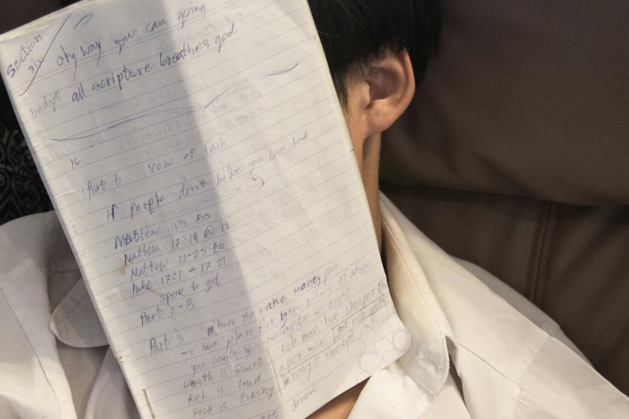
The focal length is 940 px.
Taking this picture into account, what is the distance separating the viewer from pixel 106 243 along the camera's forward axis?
1.94 ft

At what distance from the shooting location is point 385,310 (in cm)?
71

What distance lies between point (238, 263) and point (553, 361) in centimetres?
30

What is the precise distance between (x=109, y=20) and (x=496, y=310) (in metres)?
0.41

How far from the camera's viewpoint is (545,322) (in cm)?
84

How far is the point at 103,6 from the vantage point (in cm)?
55

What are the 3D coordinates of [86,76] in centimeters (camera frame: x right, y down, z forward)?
(-14, -8, 57)

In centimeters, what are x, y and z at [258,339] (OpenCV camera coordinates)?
(-4, 9, 63)

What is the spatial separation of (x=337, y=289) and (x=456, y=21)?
257mm

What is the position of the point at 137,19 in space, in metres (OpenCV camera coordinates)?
(-0.11, -0.11, 0.56)

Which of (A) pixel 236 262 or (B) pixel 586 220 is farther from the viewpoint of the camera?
(B) pixel 586 220

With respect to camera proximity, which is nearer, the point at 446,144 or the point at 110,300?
the point at 110,300

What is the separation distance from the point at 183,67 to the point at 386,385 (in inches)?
11.6

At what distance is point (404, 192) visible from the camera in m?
0.90

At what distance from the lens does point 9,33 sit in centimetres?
55

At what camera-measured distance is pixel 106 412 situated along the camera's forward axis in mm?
685

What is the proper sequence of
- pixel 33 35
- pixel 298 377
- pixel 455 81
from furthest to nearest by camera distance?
pixel 455 81
pixel 298 377
pixel 33 35

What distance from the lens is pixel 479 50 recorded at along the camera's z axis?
781mm

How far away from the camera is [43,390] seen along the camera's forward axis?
0.65 m

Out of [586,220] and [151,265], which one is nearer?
[151,265]

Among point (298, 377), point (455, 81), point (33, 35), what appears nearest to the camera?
point (33, 35)

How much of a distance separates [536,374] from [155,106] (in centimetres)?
38

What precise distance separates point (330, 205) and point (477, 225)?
282 millimetres
